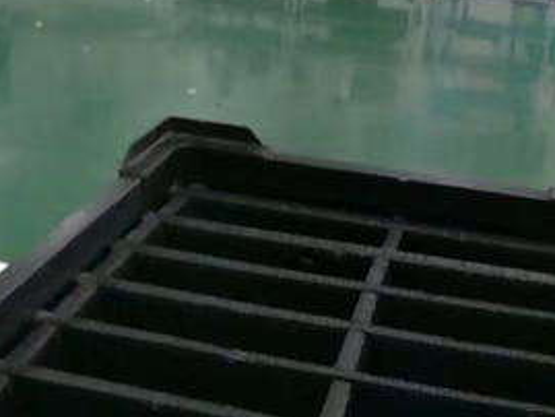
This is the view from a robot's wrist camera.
Is the spot at 133,27 more in the foreground than the spot at 166,77? Return a boolean.
false
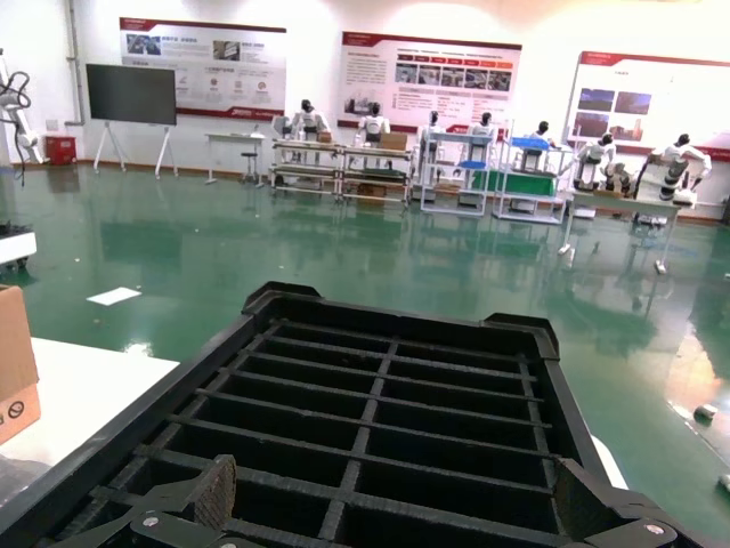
Is the spot at 294,315 more in the foreground than the spot at 544,24? Return a boolean.
true
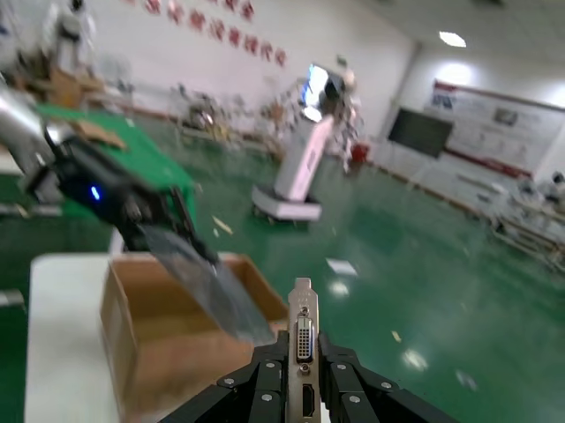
Is the spot at 551,261 more in the foreground than the spot at 501,144? Return a boolean.
true
